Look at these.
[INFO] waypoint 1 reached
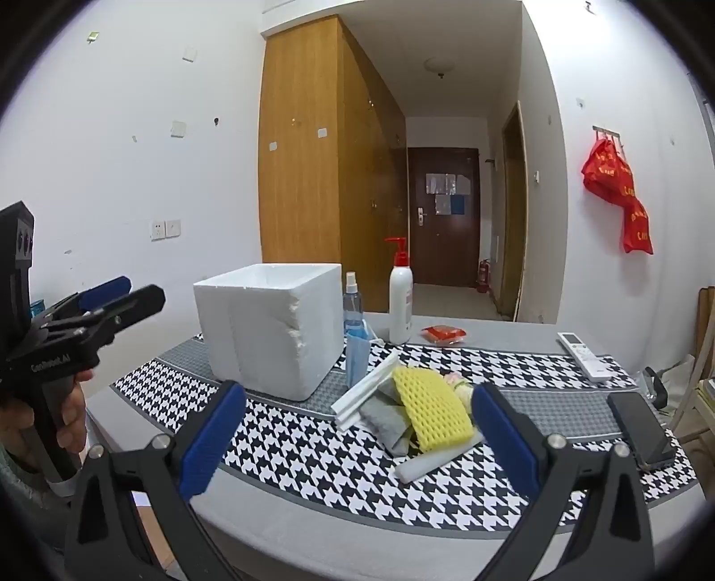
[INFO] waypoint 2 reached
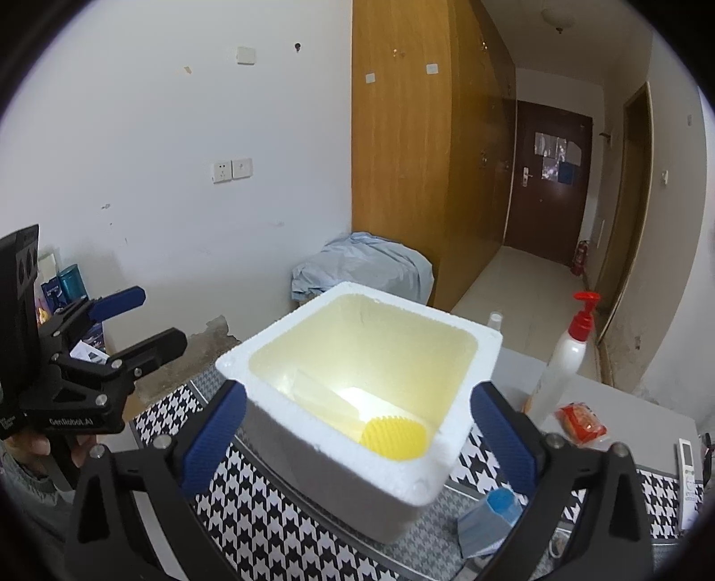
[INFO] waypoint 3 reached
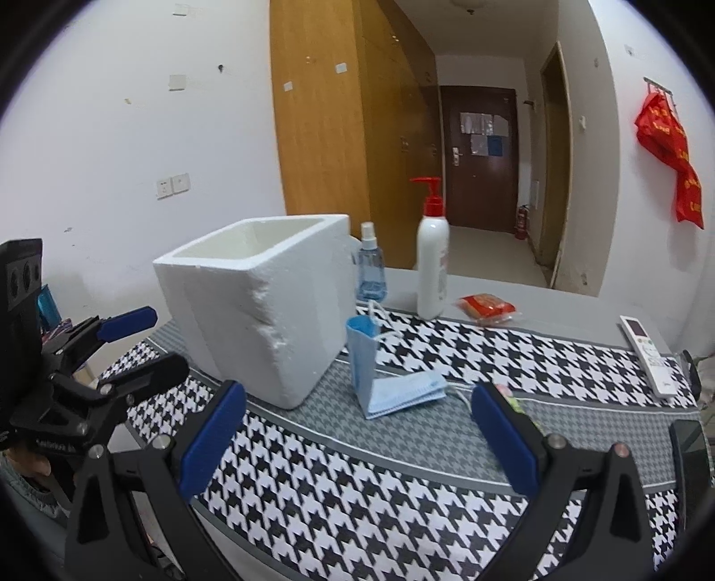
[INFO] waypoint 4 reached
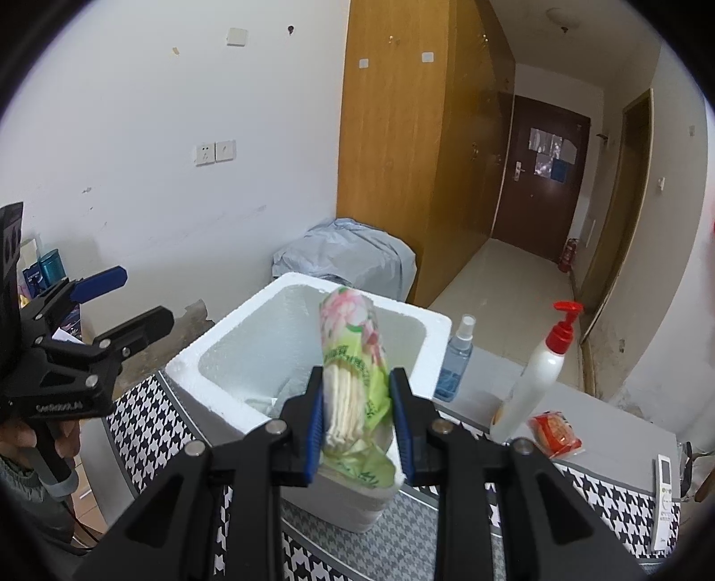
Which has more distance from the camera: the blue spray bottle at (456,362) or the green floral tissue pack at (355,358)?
the blue spray bottle
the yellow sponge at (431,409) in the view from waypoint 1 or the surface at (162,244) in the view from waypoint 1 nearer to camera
the yellow sponge at (431,409) in the view from waypoint 1
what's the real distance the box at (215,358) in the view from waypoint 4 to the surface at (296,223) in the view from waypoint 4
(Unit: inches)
around 50.6 in
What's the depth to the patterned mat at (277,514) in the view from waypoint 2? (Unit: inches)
around 8.4 in
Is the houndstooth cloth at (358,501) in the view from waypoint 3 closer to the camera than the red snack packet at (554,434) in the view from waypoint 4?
yes
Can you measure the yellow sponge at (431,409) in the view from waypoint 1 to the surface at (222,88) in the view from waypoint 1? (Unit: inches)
around 73.3 in
